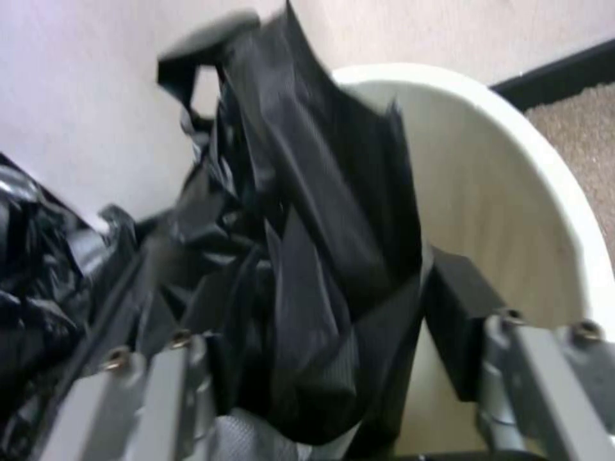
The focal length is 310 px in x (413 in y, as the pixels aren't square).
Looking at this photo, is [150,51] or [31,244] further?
[31,244]

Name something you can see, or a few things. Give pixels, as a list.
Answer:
- trash bag (308, 257)

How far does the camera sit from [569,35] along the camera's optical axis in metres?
0.43

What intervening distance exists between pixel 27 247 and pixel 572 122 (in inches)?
37.47

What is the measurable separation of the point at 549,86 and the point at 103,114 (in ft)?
2.32

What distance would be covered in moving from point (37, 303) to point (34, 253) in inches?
3.92

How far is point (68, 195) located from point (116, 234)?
0.10m

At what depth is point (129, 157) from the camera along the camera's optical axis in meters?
0.57

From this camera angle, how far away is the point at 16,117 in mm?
518

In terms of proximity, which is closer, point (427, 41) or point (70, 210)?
point (427, 41)

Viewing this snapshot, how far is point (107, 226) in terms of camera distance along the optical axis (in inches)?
27.56

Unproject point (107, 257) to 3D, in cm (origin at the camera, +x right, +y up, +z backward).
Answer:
(-42.7, -3.9, -66.6)

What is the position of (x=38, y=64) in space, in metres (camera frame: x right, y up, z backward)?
(-0.394, 0.187, -0.456)

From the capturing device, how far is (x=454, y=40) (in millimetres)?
438

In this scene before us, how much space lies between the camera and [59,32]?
0.43 metres

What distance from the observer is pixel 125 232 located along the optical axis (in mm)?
679

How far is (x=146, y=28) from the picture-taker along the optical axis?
42.3 cm
